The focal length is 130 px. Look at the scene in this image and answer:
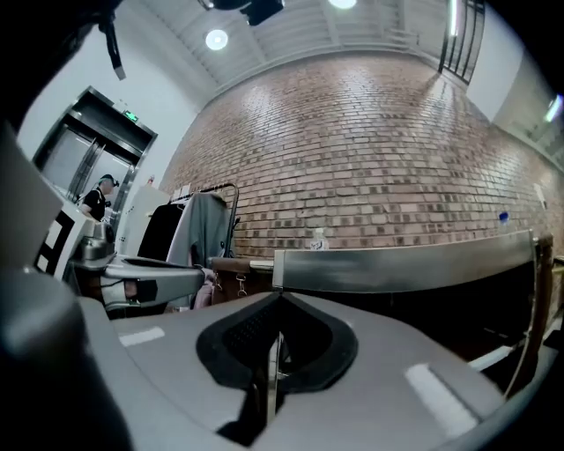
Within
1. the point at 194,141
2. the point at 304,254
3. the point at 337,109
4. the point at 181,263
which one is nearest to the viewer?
the point at 304,254

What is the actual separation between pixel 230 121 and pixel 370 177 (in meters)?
2.065

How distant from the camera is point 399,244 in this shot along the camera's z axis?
22.01 inches

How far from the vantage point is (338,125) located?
912 mm

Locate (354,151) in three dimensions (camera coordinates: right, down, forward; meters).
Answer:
(0.495, -0.506, 0.798)

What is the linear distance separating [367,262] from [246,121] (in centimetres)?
197.8

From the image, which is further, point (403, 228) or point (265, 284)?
point (403, 228)

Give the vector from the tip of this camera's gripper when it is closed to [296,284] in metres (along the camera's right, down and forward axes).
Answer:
(0.033, 0.065, 0.145)

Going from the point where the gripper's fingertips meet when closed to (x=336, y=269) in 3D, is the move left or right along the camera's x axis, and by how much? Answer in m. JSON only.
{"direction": "right", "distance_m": 0.103}

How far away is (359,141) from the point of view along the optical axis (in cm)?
80.6

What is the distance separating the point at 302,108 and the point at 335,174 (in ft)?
3.182

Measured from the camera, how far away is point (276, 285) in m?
0.268

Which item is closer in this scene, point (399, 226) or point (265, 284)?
point (265, 284)

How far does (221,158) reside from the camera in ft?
4.384

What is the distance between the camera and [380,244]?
1.965ft

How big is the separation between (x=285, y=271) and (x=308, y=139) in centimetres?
107.5

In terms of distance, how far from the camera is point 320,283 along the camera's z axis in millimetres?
233

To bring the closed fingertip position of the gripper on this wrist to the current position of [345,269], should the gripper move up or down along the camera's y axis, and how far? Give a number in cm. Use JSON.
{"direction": "down", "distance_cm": 2.9}

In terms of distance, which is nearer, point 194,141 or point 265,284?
point 265,284

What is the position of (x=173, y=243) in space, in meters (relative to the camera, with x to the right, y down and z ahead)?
(-0.471, 0.081, 0.471)

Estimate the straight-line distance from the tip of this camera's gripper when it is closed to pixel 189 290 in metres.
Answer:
0.101

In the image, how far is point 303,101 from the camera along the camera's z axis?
1183 mm

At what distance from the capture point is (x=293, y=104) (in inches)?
48.13

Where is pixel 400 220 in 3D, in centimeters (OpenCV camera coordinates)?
(63.4, -2.1, 58.8)

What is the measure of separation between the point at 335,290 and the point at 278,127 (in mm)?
1450

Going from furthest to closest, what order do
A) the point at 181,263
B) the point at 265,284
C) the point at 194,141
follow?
the point at 194,141, the point at 181,263, the point at 265,284

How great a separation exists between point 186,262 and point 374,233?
2.902 feet
